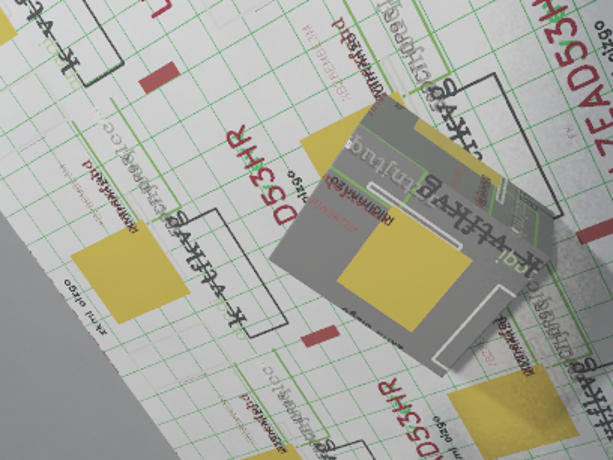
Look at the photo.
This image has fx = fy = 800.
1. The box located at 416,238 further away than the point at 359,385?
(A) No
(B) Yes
(A) No
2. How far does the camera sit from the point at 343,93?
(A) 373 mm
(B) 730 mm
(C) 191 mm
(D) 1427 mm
(A) 373 mm
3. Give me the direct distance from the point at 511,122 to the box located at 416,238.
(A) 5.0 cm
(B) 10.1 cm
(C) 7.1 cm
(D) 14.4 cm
(C) 7.1 cm
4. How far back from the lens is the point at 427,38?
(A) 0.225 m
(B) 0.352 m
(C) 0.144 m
(B) 0.352 m
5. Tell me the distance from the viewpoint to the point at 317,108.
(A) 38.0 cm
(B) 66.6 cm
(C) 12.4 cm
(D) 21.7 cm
(A) 38.0 cm
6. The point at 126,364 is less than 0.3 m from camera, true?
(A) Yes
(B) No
(B) No
